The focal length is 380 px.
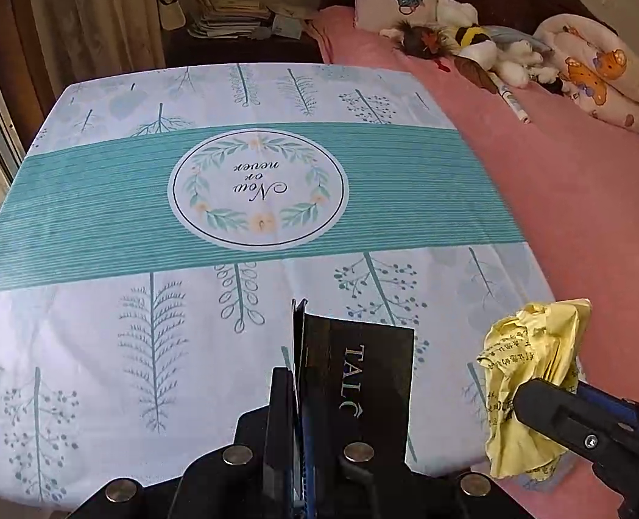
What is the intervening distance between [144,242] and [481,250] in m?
0.37

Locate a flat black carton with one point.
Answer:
[362,377]

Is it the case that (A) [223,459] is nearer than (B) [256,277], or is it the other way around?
(A) [223,459]

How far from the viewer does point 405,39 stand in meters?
1.10

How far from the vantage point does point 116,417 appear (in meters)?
0.25

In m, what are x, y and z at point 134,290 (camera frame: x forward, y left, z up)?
(0.318, 0.172, -0.027)

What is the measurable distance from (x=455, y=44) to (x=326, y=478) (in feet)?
4.78

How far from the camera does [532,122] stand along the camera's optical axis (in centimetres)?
99.0

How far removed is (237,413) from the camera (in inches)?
10.59

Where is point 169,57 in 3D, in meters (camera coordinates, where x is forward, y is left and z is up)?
(1.105, 0.508, 0.724)

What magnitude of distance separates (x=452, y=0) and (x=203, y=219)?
140.5 centimetres

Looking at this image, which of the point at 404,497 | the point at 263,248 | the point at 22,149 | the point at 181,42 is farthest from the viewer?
the point at 181,42

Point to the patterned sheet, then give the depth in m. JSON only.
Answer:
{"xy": [155, 237], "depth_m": 0.356}

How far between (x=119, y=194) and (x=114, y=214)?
0.108ft

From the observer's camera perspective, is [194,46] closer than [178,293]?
No

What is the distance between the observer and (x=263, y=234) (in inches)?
14.86

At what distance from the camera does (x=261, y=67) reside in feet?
1.99

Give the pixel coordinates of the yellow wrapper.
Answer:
[535,377]

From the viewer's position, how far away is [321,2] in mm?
1354

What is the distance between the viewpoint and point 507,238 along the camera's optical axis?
1.422ft
